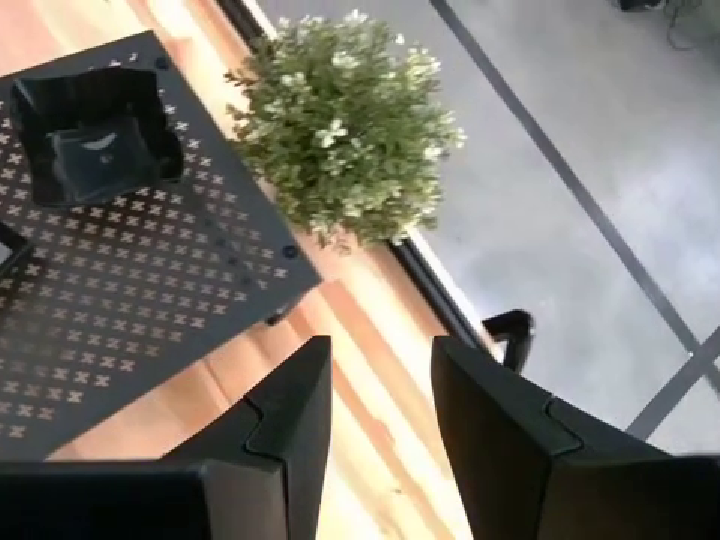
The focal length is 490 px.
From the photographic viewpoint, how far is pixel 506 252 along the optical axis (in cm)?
167.2

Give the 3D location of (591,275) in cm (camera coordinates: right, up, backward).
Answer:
(82.4, -1.9, -176.2)

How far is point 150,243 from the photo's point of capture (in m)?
0.310

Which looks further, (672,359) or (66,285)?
(672,359)

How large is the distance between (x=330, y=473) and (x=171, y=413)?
155 mm

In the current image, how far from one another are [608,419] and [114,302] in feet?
5.470

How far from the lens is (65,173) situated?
0.303 metres

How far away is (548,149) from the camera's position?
189.1 cm

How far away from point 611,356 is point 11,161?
1.778 m

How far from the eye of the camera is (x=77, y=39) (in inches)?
19.62

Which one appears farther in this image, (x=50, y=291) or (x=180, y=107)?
(x=180, y=107)

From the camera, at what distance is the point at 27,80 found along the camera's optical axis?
283 mm

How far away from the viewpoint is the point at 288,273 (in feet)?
1.101

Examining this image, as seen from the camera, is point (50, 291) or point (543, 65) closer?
point (50, 291)

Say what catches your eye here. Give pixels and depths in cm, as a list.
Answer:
- tray (123, 324): 29.0 cm
- potted plant (348, 122): 34.6 cm

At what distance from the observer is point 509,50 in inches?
79.04

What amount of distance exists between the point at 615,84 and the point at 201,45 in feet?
6.999

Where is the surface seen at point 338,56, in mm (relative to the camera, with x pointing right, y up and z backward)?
(-16, 150, -341)
